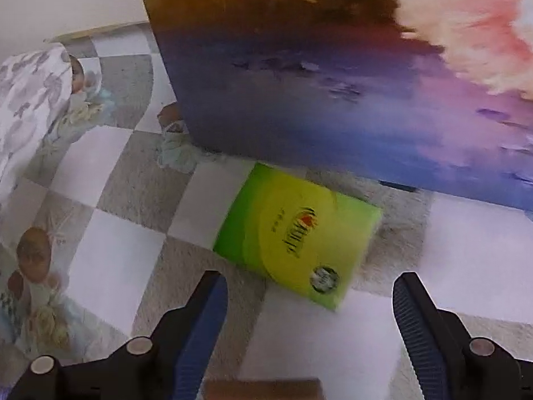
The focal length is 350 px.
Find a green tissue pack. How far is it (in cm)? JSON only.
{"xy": [295, 234], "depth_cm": 14.7}
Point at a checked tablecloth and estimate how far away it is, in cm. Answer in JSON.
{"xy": [118, 257], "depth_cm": 18.7}
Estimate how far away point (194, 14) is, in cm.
13.4
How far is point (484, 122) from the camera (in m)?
0.126
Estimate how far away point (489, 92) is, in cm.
11.6
